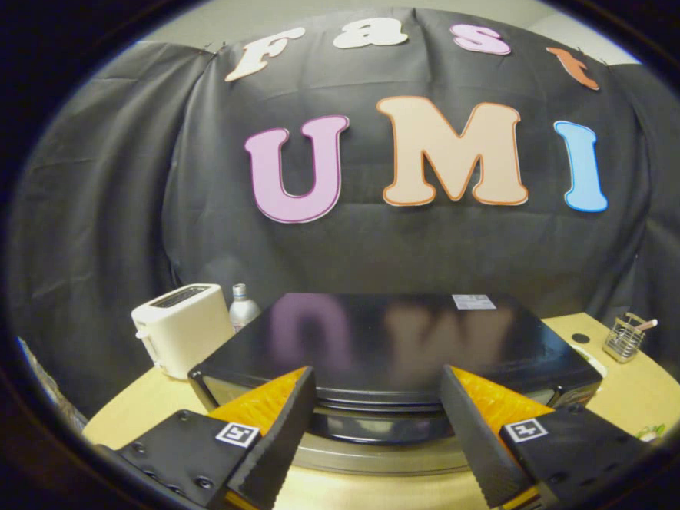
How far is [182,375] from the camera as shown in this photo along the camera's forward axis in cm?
36.2

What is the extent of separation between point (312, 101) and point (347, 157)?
0.228m

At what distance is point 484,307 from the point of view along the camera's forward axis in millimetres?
244

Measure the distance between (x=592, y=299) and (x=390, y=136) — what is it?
2.586 feet

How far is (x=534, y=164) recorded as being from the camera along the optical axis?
1.464 ft

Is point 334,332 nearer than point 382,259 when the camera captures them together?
Yes

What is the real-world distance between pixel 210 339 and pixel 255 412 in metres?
0.449

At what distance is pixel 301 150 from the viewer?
587 mm

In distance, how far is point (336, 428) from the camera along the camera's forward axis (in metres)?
0.121

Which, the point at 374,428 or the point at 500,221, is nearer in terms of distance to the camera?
the point at 374,428

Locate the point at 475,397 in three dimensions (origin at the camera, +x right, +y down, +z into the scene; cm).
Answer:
(6.1, 7.7, 8.8)

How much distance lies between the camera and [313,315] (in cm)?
26.6

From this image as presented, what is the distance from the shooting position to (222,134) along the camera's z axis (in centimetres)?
63.2

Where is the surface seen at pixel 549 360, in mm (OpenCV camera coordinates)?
(157, 92, 125)

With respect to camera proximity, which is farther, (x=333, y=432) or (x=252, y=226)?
(x=252, y=226)

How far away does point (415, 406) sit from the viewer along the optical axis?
4.68 inches

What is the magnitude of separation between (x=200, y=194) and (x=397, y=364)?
771 millimetres
